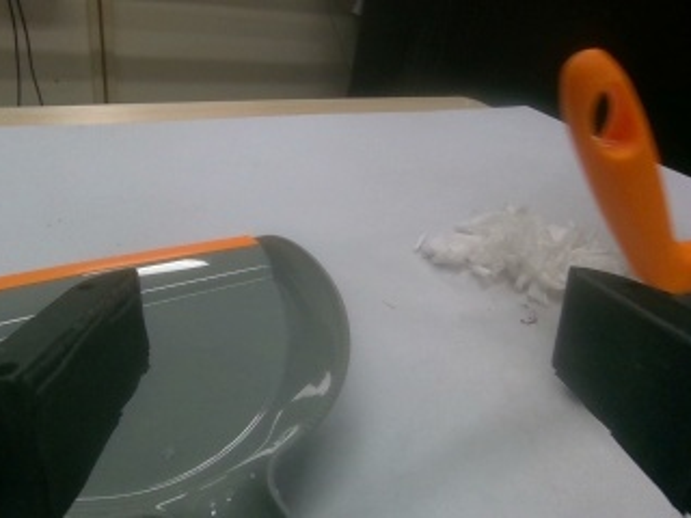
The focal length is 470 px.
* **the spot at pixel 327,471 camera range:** 169 mm.
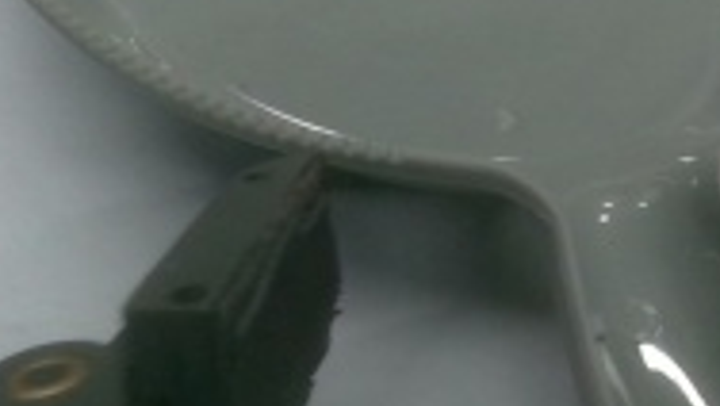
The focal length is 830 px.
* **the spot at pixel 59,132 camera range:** 151 mm.
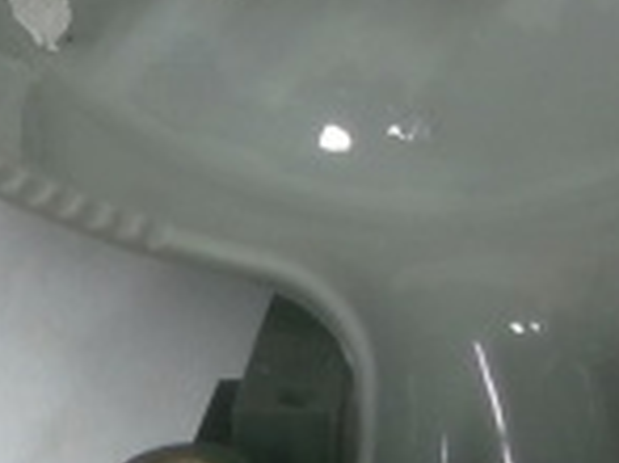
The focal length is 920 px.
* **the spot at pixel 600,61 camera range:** 134 mm.
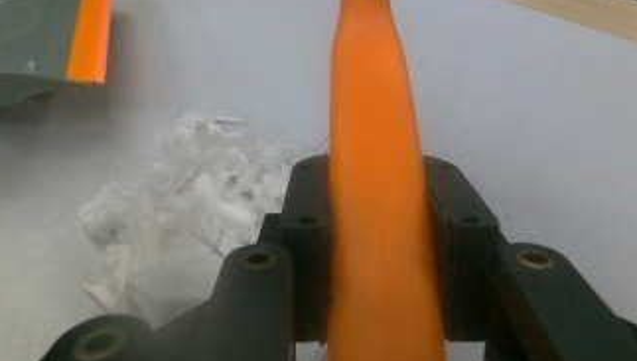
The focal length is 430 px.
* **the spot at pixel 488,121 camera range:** 238 mm.
